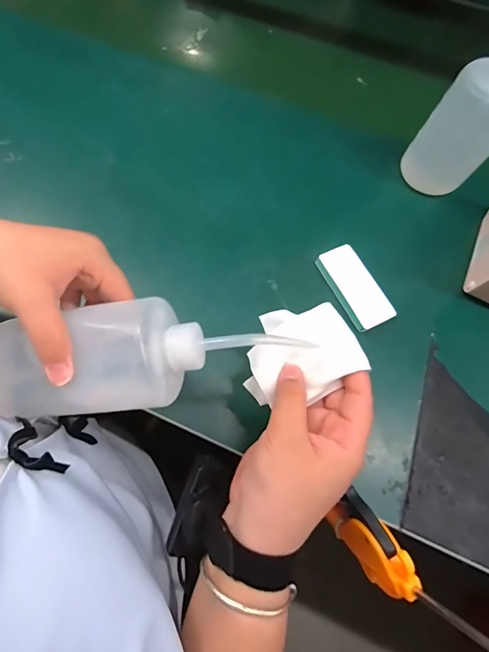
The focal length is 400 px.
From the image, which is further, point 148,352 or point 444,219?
point 444,219

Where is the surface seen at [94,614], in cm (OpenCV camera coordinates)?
(-8.2, 14.8, 23.2)

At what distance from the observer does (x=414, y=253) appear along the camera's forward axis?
1.563ft

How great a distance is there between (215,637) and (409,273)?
378 millimetres

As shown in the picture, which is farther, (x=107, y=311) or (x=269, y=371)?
(x=269, y=371)

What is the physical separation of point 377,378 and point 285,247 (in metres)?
0.166

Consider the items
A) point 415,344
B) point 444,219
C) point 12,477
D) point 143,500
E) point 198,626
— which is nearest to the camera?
point 12,477

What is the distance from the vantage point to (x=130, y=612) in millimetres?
249

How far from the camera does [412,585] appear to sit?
0.335 m

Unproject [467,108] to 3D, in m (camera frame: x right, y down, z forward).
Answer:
(0.225, -0.226, 0.395)

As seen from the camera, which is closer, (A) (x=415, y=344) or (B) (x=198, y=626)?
(B) (x=198, y=626)

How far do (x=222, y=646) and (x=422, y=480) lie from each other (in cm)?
21.1

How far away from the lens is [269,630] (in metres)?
0.305

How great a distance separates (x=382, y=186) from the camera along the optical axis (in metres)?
0.500

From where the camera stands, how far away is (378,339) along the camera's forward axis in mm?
439

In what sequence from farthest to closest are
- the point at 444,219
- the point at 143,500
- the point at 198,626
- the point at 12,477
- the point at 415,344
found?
the point at 444,219 → the point at 415,344 → the point at 143,500 → the point at 198,626 → the point at 12,477

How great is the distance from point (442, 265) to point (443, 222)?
0.199ft

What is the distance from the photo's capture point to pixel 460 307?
454mm

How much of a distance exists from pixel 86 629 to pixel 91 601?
0.046 feet

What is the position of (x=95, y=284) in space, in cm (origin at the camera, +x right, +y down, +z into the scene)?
(-11.5, -3.5, 29.0)

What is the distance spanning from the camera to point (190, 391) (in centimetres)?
39.9

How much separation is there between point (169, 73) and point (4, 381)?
485mm

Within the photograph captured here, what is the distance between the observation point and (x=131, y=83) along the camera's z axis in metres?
0.513
